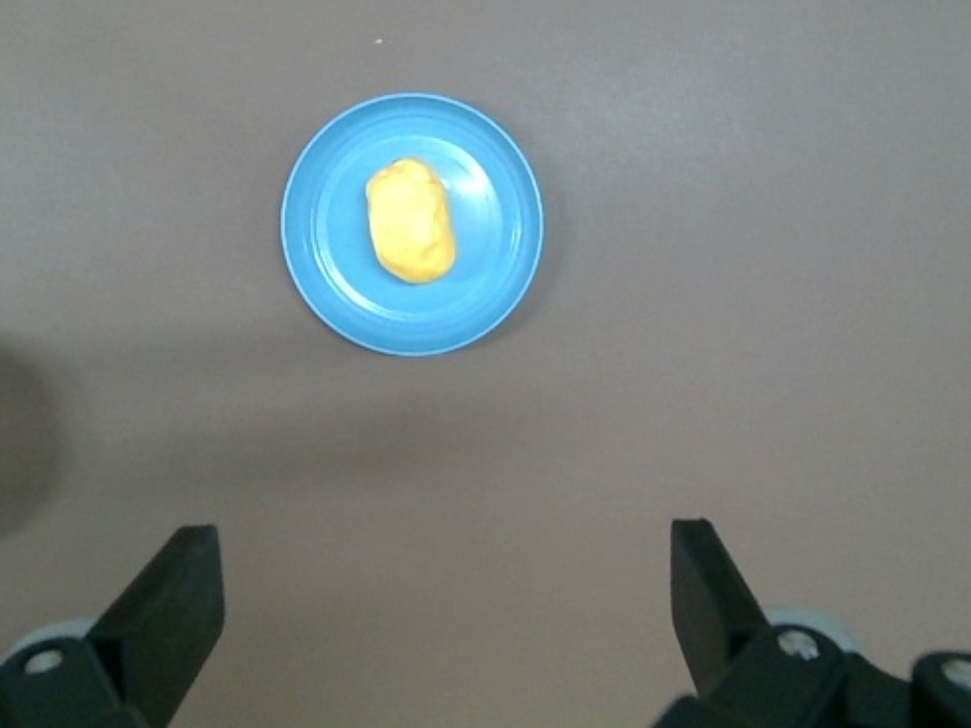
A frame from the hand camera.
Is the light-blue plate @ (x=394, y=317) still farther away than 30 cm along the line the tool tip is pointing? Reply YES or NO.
YES
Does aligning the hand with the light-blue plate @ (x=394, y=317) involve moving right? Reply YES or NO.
NO
